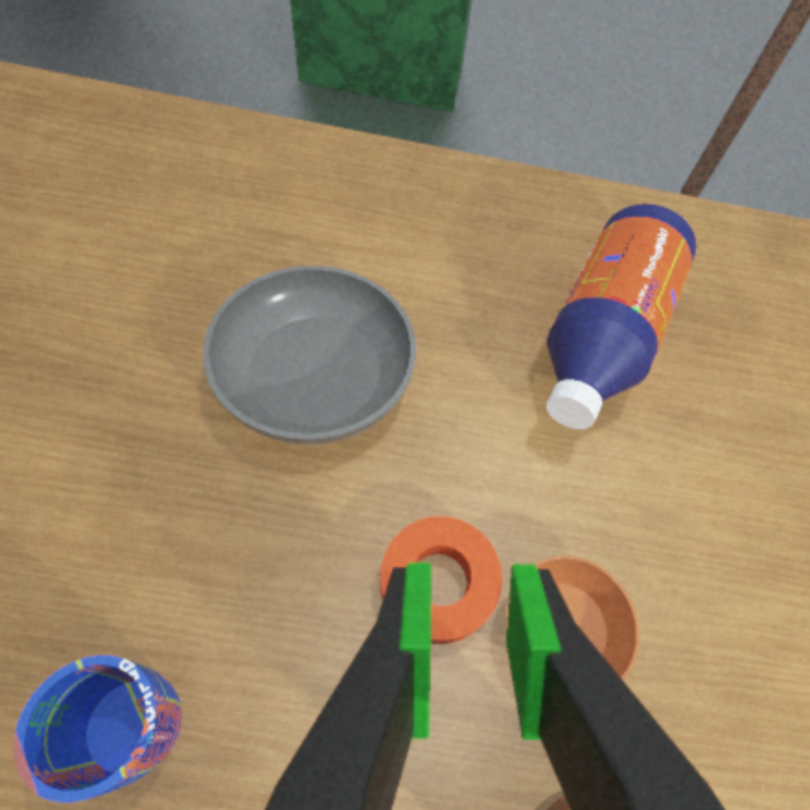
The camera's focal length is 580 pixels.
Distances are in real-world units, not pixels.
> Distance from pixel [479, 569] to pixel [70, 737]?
0.204 m.
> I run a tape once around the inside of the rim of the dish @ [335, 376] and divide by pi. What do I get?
0.120 m.
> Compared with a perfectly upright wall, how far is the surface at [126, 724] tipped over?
90°.
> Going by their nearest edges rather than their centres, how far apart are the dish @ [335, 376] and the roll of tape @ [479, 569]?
0.061 m.
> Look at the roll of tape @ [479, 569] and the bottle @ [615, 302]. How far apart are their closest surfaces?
0.087 m.
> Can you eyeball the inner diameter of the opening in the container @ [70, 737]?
0.045 m.
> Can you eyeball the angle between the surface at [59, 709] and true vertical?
2°.
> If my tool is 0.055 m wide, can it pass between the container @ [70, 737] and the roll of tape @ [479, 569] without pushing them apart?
Yes.
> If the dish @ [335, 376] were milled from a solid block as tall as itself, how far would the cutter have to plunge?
0.027 m.
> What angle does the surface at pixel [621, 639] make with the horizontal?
61°.
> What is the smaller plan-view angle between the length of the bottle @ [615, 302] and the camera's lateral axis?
61°.
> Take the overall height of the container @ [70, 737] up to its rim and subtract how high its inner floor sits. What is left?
0.049 m.
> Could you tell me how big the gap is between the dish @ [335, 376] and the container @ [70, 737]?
0.127 m.
